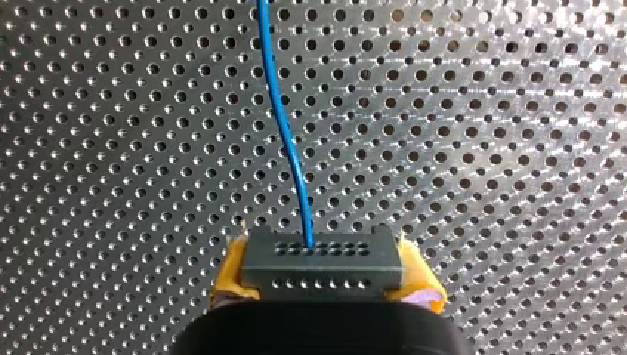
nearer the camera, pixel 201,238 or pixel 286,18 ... pixel 286,18
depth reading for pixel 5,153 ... 37.3 centimeters
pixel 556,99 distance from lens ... 31.9 centimeters
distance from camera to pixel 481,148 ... 33.5 centimeters
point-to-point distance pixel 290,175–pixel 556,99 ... 20.2 centimeters
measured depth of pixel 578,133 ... 32.5 centimeters
